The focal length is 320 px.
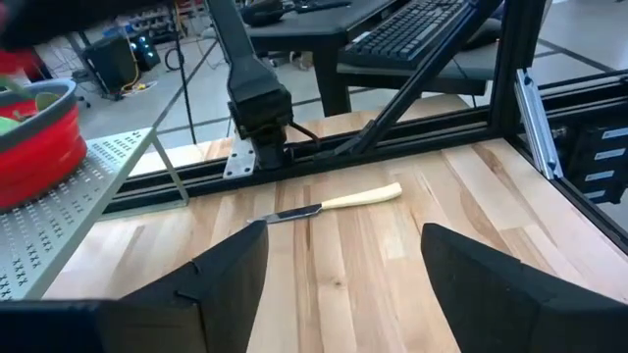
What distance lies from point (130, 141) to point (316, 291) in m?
0.300

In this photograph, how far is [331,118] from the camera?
63.2 cm

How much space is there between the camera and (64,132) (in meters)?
0.330

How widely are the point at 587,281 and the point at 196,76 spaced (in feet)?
13.674

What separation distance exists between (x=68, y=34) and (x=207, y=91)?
11.619ft

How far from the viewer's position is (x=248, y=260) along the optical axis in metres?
0.084

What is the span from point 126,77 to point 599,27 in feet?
15.986

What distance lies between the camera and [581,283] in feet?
0.959

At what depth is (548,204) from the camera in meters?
0.371

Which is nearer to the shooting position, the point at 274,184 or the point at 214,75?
the point at 274,184

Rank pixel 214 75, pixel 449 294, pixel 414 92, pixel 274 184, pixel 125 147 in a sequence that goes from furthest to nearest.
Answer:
pixel 214 75, pixel 274 184, pixel 414 92, pixel 125 147, pixel 449 294

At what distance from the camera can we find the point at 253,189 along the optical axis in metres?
0.500

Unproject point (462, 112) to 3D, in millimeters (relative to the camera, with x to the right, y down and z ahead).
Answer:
(240, -111, 522)

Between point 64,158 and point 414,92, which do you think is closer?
point 64,158

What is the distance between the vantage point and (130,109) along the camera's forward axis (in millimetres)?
3367

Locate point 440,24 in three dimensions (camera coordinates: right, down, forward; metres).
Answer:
(0.265, -0.334, 0.677)

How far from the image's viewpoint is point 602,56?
227.9 cm
